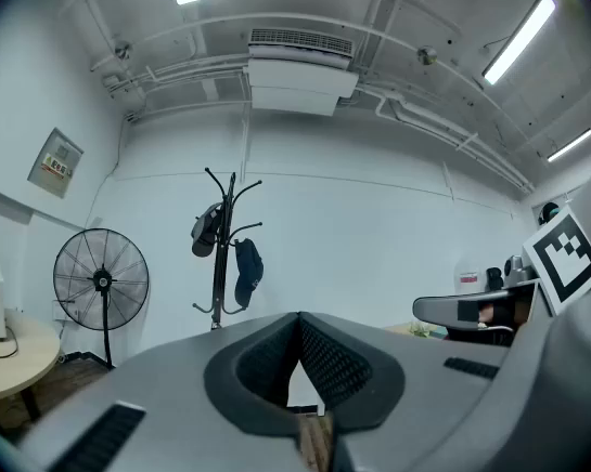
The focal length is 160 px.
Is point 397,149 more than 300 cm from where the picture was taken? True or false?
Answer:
False
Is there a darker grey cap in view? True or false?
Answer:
True
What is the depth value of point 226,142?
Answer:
I'd estimate 160 cm.
